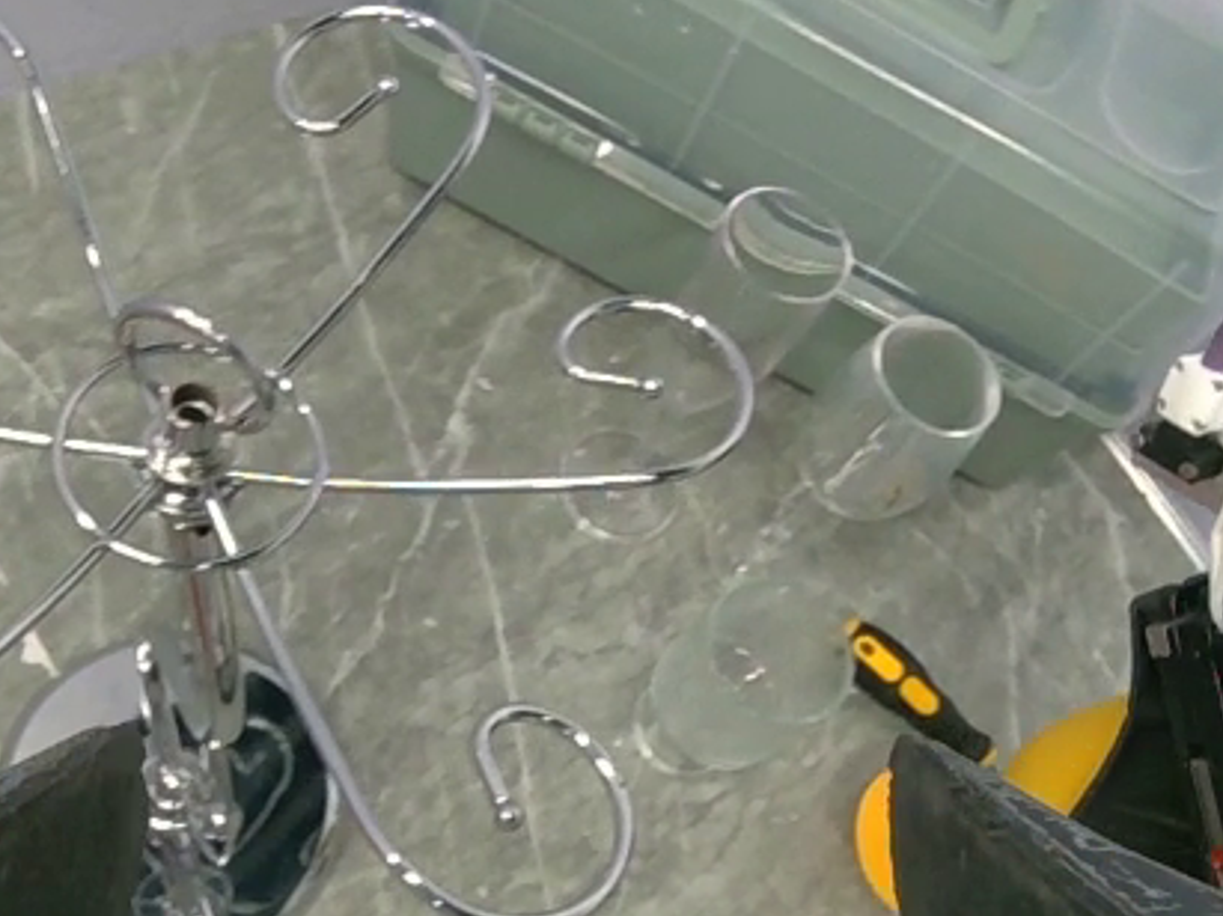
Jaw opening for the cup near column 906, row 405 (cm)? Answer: Something like 6.4 cm.
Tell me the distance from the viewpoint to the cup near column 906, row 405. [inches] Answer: Maybe 22.4 in.
